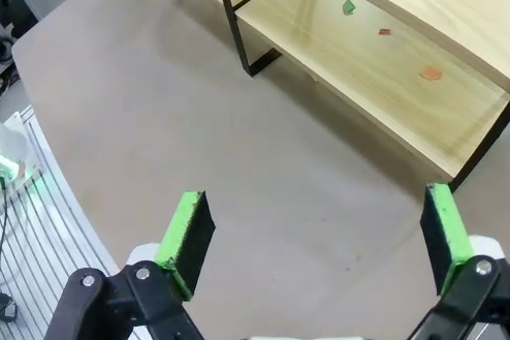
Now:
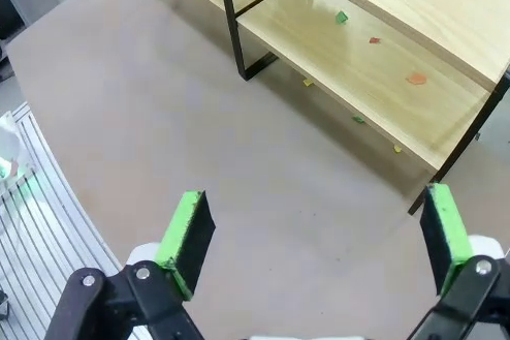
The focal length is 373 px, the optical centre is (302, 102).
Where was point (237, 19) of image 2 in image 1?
[236, 12]
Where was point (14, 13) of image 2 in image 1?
[28, 12]
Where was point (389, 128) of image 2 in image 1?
[399, 130]
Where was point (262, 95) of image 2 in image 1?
[268, 92]
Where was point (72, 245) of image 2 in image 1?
[78, 248]
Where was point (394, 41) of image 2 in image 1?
[407, 32]
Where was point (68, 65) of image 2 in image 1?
[71, 65]
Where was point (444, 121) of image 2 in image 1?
[461, 121]
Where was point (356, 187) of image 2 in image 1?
[367, 191]
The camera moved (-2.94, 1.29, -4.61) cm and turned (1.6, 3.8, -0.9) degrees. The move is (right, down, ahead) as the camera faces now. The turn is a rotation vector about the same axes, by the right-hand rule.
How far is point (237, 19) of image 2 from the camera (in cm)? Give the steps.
Match in image 1: (236, 12)
Lens distortion: small
Corrected for the turn = (236, 12) rotated by (-1.6, -3.8, 0.9) degrees = (212, 21)
Disparity in x = 212 - 237 = -25 px
Pixels from centre = 212 - 302 = -90 px
Depth = (focal length * move right - pixels from centre * move ahead) / disparity = (373 * (-2.94) - (-90) * (-4.61)) / (-25) = (-1096.62 - 414.9) / (-25) = -1511.52 / (-25) = 60.5 cm
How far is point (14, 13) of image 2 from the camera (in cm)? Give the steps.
Match in image 1: (28, 12)
Lens distortion: too large to triangulate
Depth by eye ~ 183.8 cm
